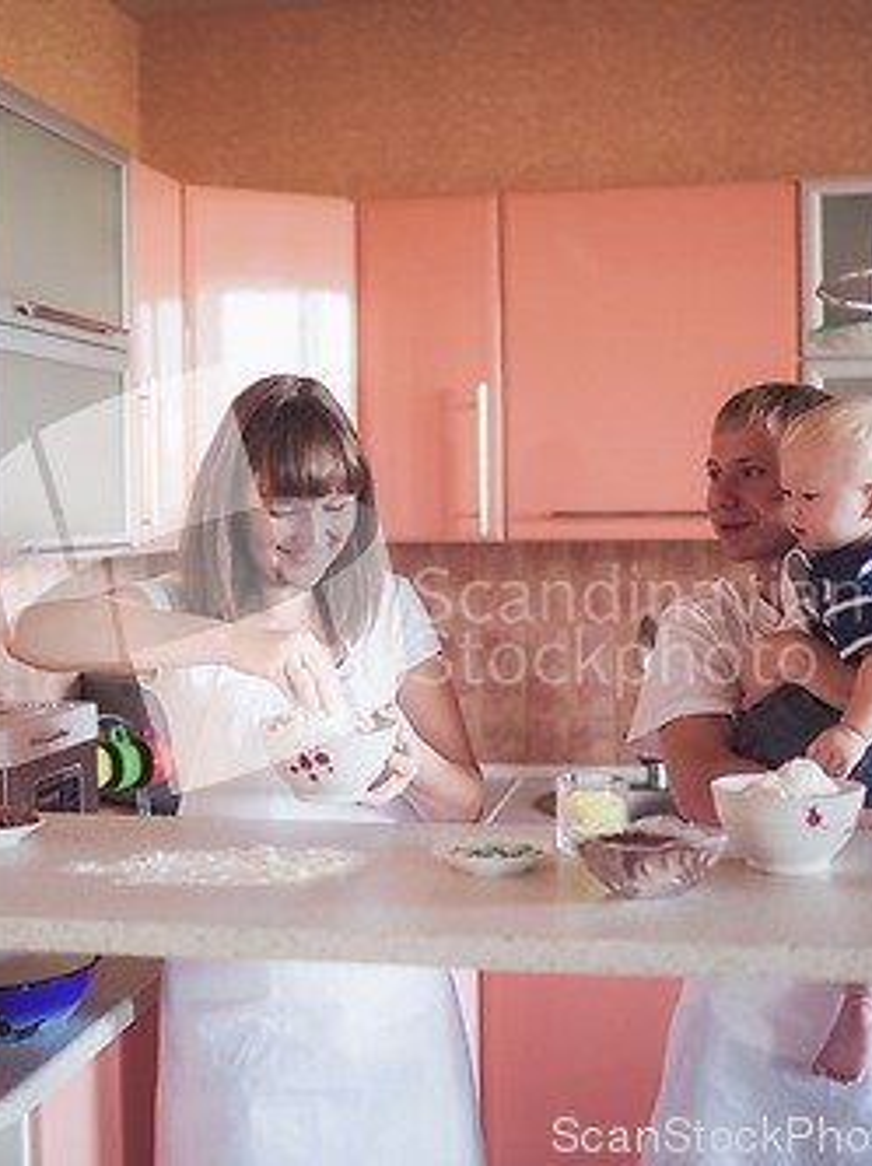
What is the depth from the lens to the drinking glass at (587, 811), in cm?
152.4
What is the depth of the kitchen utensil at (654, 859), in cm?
140.0
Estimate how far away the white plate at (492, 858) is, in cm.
153.2
